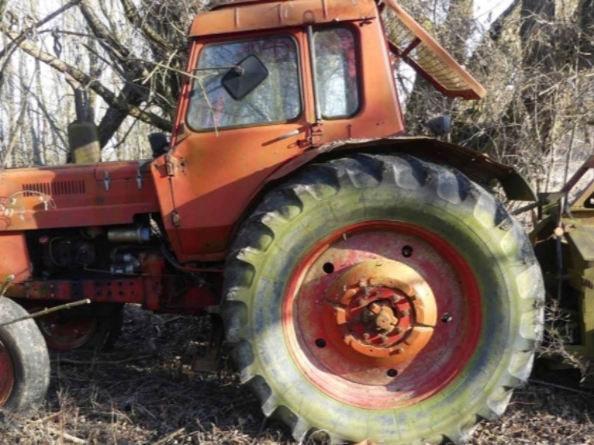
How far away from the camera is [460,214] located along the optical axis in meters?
3.23

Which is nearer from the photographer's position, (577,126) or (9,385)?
(9,385)

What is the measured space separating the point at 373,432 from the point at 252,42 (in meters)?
2.05

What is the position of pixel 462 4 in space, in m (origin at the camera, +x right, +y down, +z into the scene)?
(1.59, -2.11, 6.58)

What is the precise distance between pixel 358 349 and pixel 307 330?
279 millimetres

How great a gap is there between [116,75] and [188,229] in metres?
3.61

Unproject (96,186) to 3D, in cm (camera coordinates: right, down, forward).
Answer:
(-121, -22, 396)

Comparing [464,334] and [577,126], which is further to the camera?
[577,126]

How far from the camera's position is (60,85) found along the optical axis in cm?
986

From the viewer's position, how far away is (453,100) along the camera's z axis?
643cm

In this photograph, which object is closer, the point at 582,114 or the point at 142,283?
the point at 142,283

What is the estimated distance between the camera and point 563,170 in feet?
24.6

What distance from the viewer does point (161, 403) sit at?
3.81 m

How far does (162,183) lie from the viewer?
3.54 meters

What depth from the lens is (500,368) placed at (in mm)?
3276

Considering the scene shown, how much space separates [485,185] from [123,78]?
3741 mm

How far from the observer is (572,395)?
3.78m

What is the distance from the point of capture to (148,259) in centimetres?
399

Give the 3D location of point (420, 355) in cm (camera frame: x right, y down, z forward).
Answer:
(62, 68, 345)

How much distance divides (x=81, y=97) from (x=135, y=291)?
2.17 meters

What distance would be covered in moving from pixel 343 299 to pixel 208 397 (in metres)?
1.09
